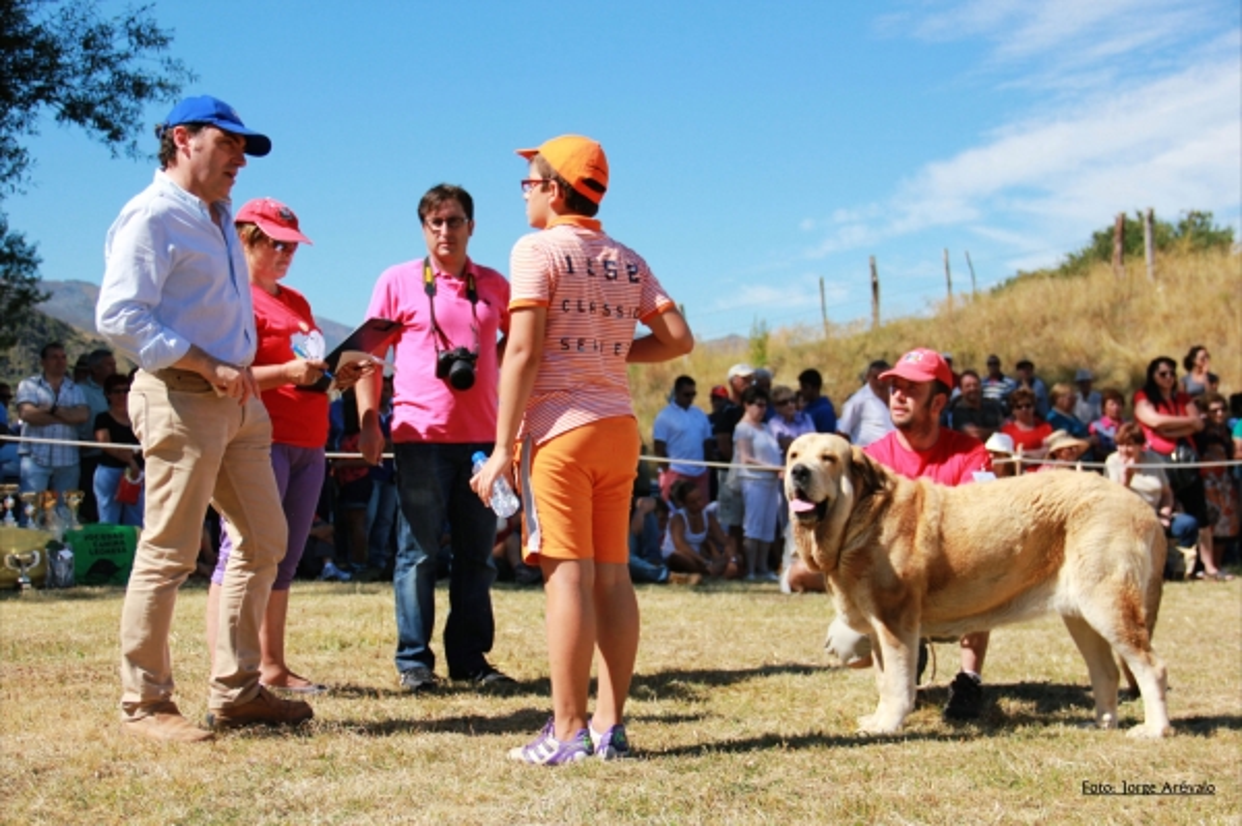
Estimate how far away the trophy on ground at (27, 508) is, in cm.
1039.1
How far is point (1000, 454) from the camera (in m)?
7.475
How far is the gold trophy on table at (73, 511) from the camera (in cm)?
1050.0
